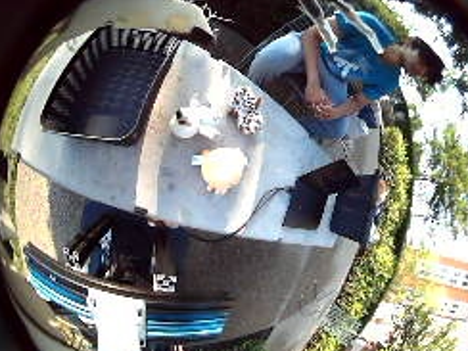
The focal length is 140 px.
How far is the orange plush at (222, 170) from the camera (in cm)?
40.0
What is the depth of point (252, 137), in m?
0.522
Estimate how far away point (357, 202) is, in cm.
81.2
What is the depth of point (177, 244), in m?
0.578
